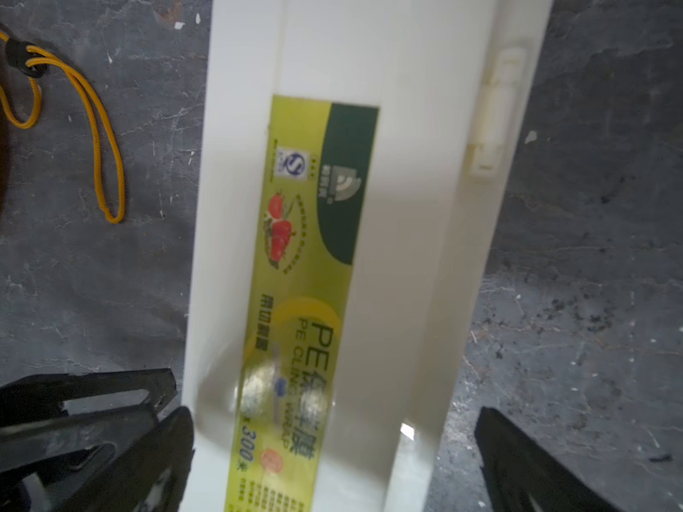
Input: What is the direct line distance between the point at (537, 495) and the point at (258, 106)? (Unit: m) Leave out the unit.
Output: 0.115
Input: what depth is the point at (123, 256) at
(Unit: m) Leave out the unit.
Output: 0.208
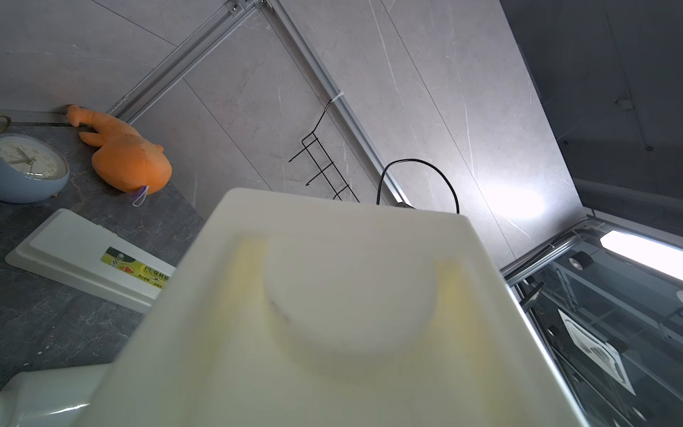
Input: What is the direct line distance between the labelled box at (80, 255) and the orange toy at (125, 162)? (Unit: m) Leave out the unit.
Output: 0.178
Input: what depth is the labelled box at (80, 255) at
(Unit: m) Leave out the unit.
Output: 0.339
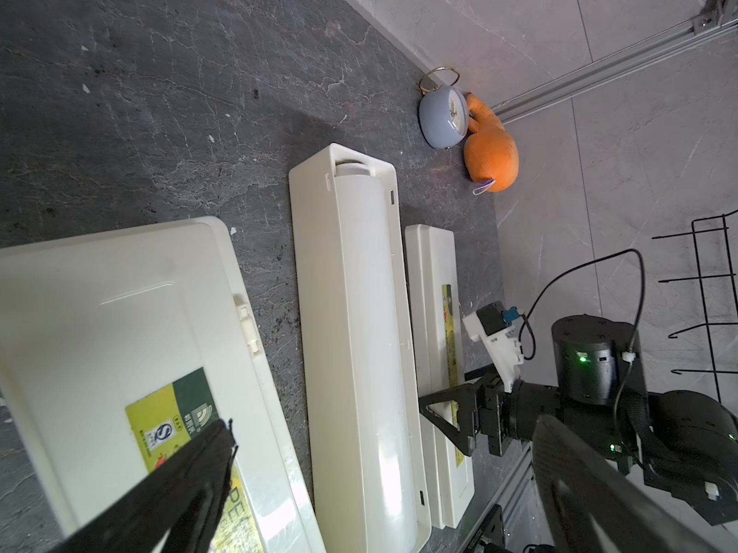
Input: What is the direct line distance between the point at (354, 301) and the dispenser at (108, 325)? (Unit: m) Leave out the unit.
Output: 0.154
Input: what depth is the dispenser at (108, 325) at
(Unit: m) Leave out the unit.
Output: 0.123
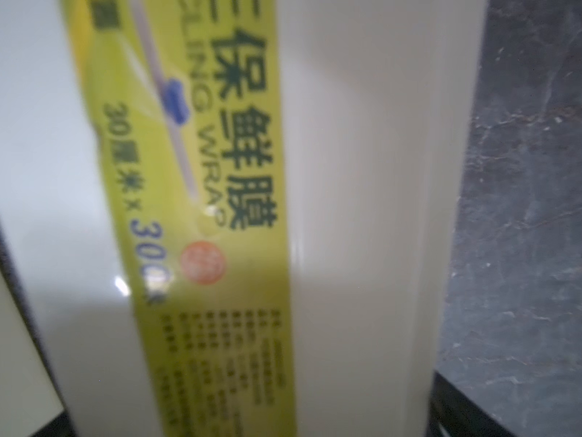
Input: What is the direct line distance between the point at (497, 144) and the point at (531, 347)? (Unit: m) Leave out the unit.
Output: 0.165
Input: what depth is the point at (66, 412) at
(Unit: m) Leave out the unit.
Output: 0.060
